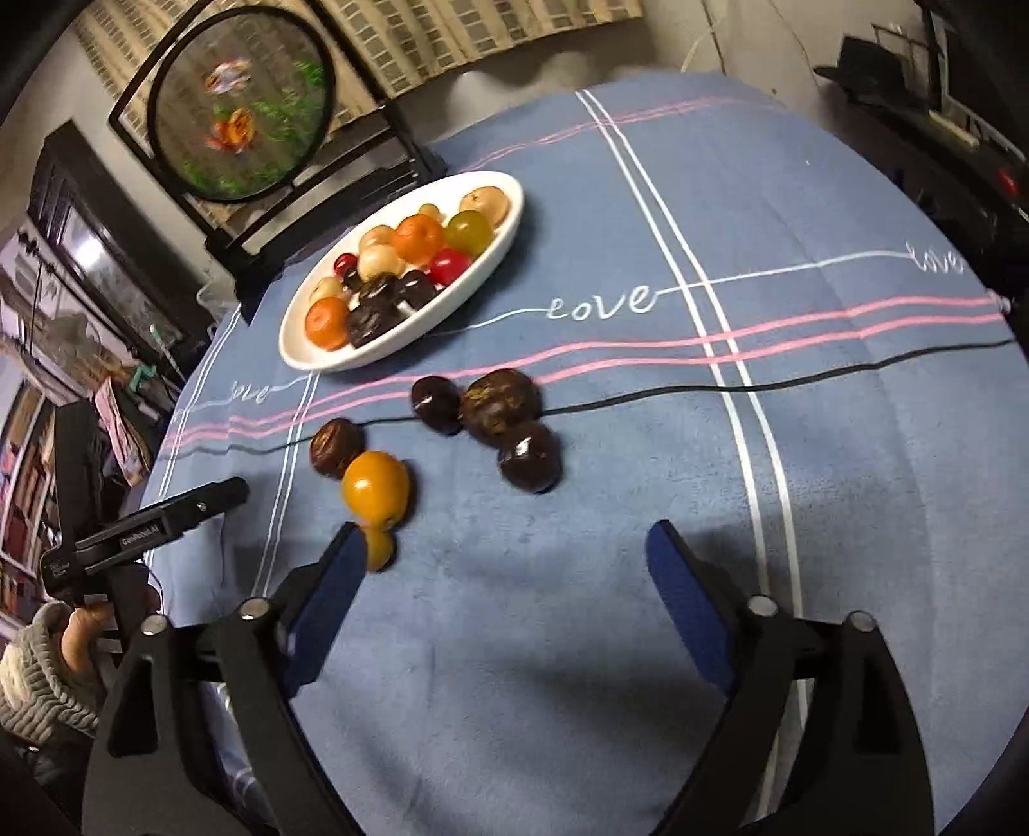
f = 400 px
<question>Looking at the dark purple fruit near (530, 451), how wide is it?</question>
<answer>Somewhere near 28 millimeters.</answer>
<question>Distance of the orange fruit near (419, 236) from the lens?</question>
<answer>Approximately 293 millimeters.</answer>
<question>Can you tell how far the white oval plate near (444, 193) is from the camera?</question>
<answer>359 millimeters, roughly.</answer>
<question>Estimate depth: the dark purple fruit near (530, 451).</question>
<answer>Roughly 174 millimeters from the viewpoint.</answer>
